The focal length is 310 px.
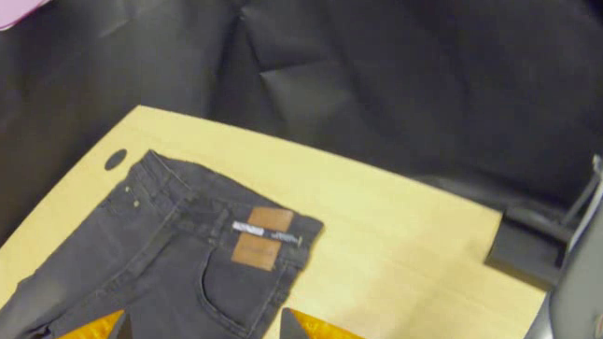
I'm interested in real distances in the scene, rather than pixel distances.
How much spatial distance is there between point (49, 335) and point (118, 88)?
0.60 m

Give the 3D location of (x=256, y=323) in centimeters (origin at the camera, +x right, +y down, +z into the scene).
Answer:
(-2.8, 14.0, 21.3)

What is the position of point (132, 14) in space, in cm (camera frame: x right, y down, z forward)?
(-35.8, -43.7, 54.7)

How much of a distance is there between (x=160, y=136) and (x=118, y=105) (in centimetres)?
22.2

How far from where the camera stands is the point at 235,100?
871mm

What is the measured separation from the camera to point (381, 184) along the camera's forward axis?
0.992 feet

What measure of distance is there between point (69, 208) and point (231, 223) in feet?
1.20

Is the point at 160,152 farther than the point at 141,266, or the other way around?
the point at 160,152

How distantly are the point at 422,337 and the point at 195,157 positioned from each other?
378 millimetres

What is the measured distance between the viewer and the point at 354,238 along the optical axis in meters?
0.26

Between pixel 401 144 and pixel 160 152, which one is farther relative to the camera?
pixel 401 144

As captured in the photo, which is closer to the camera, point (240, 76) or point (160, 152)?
point (160, 152)

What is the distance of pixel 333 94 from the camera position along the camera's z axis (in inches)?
37.62

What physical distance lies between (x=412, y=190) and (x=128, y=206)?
13.89 inches

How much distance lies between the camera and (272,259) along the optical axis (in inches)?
9.84

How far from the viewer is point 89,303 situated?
251mm

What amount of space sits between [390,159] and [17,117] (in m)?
1.14

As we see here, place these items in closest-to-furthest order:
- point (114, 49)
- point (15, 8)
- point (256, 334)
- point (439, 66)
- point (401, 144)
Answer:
point (256, 334)
point (15, 8)
point (114, 49)
point (439, 66)
point (401, 144)

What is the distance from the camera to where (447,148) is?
974 mm

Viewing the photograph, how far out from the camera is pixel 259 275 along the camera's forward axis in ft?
0.80

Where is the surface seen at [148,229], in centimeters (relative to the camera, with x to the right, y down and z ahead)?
(-17.4, 7.9, 30.9)

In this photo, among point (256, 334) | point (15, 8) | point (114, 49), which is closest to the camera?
point (256, 334)

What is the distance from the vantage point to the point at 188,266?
0.869 ft
